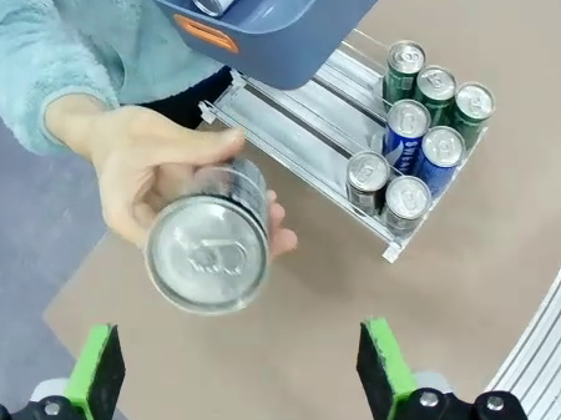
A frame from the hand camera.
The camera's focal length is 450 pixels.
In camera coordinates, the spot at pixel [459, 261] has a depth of 60.3 cm.
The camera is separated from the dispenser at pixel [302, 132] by 68.6 cm.
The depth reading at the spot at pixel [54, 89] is 35.3 cm.
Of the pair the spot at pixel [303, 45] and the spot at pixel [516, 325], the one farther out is the spot at pixel [516, 325].
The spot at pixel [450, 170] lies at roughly 50.9 cm from the camera.
